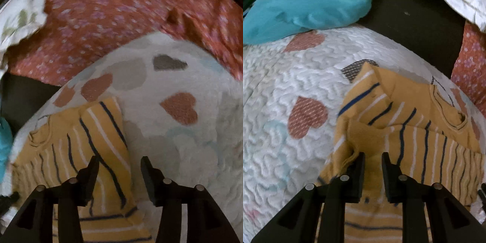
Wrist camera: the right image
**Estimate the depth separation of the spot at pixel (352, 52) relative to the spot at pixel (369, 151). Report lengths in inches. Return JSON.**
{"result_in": 3.1}

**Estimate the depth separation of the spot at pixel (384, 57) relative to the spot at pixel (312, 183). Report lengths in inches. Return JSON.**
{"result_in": 4.2}

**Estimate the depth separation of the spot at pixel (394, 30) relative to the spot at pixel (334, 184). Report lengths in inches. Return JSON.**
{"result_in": 7.7}

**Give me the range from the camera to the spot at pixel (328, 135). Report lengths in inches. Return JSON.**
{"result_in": 5.7}

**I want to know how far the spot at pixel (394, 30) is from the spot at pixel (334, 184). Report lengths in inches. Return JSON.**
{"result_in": 15.5}

